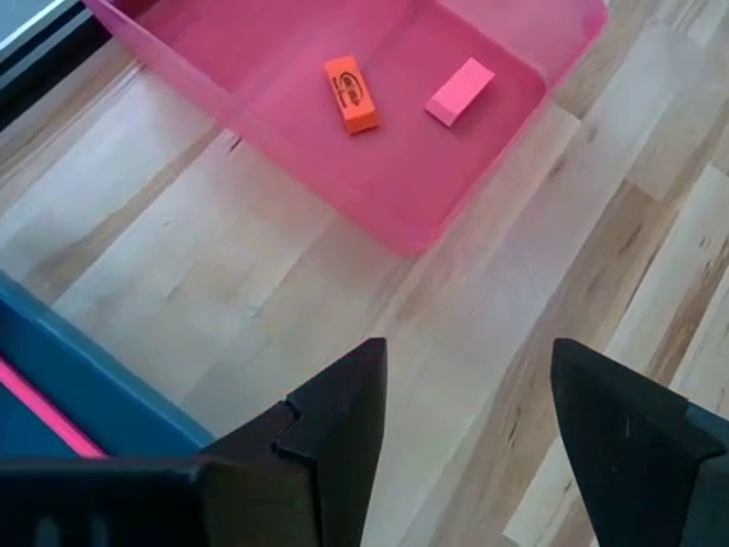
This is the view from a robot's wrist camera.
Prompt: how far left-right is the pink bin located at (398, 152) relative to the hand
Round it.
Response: 3 centimetres left

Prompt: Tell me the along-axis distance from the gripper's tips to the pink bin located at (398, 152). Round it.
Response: 23 centimetres

